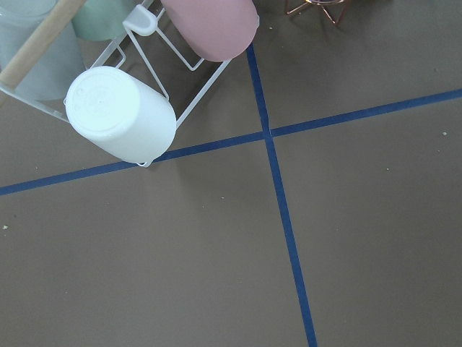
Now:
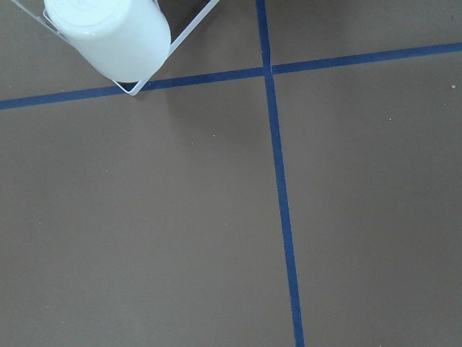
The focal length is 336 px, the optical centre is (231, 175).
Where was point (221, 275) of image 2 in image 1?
[240, 332]
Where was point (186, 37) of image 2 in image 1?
[190, 111]
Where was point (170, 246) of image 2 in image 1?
[188, 307]
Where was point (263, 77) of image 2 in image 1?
[263, 141]
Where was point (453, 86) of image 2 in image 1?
[445, 133]
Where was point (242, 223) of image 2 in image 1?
[256, 280]
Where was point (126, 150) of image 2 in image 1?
[143, 218]
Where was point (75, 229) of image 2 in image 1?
[99, 296]
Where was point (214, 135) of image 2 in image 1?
[222, 197]
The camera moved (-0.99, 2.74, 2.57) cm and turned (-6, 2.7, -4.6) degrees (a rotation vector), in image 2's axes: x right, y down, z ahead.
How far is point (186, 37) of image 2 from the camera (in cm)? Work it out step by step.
Match in image 1: (190, 111)
Lens distortion: small
Corrected for the turn = (190, 111) rotated by (6, -2.7, 4.6) degrees = (179, 69)
Disparity in y = 69 - 37 = 32 px
Pixels from centre = 69 - 175 = -106 px
Depth = (focal length * move down - pixels from centre * move ahead) / disparity = (336 * 2.74 - (-106) * 2.57) / 32 = (920.64 - (-272.42)) / 32 = 1193.06 / 32 = 37.3 cm
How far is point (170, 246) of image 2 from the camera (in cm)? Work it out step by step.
Match in image 1: (188, 307)
Lens distortion: small
Corrected for the turn = (188, 307) rotated by (6, -2.7, 4.6) degrees = (165, 264)
Disparity in y = 264 - 246 = 18 px
Pixels from centre = 264 - 175 = 89 px
Depth = (focal length * move down - pixels from centre * move ahead) / disparity = (336 * 2.74 - 89 * 2.57) / 18 = (920.64 - 228.73) / 18 = 691.91 / 18 = 38.4 cm
